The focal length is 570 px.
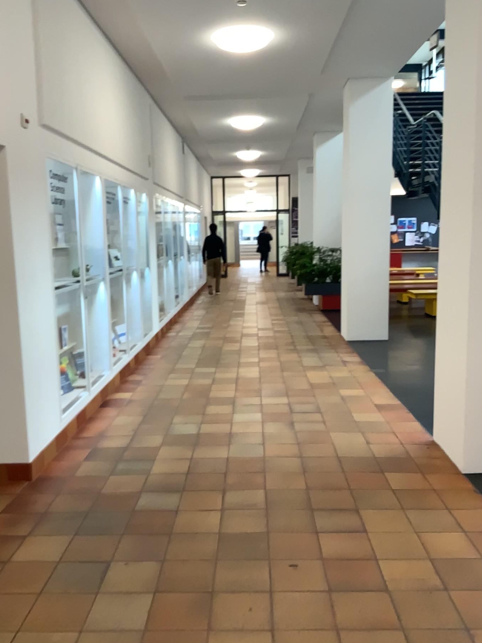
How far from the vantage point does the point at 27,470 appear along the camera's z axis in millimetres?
3742

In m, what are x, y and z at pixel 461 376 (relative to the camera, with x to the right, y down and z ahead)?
(1.43, 0.36, 3.74)

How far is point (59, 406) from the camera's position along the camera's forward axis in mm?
4312

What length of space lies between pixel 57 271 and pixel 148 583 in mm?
2587

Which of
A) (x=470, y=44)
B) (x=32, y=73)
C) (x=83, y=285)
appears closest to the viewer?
(x=470, y=44)

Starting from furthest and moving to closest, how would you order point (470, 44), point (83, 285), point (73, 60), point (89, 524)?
point (83, 285)
point (73, 60)
point (470, 44)
point (89, 524)

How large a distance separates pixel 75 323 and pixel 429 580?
10.8ft

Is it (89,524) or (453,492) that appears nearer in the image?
(89,524)

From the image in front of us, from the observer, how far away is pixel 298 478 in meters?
3.60

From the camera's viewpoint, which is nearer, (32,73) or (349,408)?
(32,73)

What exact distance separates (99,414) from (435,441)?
2.70 meters

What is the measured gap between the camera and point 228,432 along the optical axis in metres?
4.41

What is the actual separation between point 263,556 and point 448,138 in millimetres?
2729

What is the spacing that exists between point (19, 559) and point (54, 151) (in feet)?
8.86

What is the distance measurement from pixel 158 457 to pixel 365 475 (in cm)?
139

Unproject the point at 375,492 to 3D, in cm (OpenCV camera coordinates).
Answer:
(80, 100, 340)

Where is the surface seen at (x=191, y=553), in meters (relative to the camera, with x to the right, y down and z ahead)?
(-0.24, 1.12, 2.79)

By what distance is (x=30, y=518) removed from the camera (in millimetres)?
3149

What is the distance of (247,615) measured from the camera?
2342 mm

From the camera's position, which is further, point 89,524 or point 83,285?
point 83,285

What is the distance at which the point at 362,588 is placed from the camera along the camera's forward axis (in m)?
2.50

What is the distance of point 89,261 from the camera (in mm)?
4949

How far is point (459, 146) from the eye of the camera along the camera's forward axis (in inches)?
141
